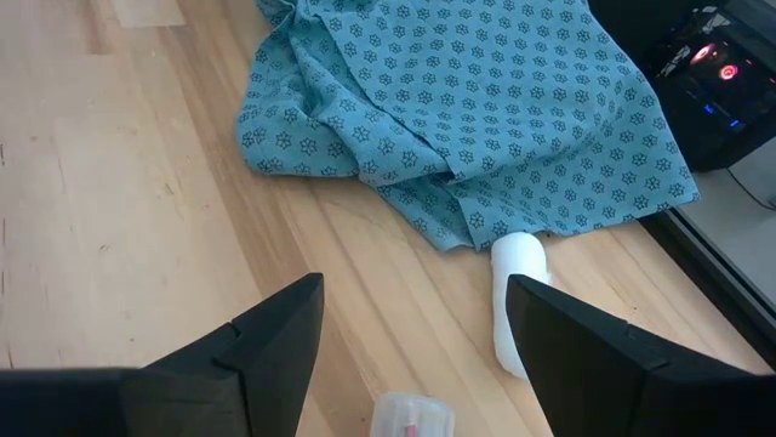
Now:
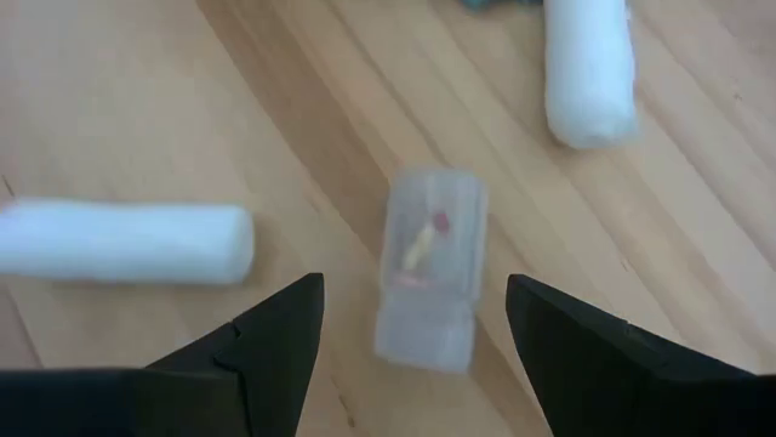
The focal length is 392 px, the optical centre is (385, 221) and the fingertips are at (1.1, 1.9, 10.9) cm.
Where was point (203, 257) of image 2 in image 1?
out of view
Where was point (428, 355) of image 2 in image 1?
out of view
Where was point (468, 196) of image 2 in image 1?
[439, 418]
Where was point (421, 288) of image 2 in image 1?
out of view
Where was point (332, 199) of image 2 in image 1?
[320, 407]
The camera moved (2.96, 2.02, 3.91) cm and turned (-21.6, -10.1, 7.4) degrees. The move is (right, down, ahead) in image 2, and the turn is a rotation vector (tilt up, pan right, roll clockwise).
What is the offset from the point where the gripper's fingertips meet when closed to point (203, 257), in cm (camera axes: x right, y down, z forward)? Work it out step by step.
Match in image 1: out of view, so can't triangulate
Depth: about 12.3 cm
Right of the camera = (x - centre x) * depth / focal length = (203 - 385) * 12.3 / 392 = -5.7 cm
Down from the camera = (y - centre y) * depth / focal length = (257 - 221) * 12.3 / 392 = 1.1 cm
Offset = (right, down, depth) - fingertips = (-5.7, 1.1, 12.3) - (1.1, 1.9, 10.9) = (-6.8, -0.8, 1.4) cm
Would the fingertips close on that exact spot? no
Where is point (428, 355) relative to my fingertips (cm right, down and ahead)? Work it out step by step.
Match in image 1: out of view, so can't triangulate
Depth: about 12.7 cm
Right of the camera = (x - centre x) * depth / focal length = (428 - 385) * 12.7 / 392 = 1.4 cm
Down from the camera = (y - centre y) * depth / focal length = (355 - 221) * 12.7 / 392 = 4.3 cm
Offset = (right, down, depth) - fingertips = (1.4, 4.3, 12.7) - (1.1, 1.9, 10.9) = (0.3, 2.4, 1.8) cm
Would the fingertips close on that exact spot? no
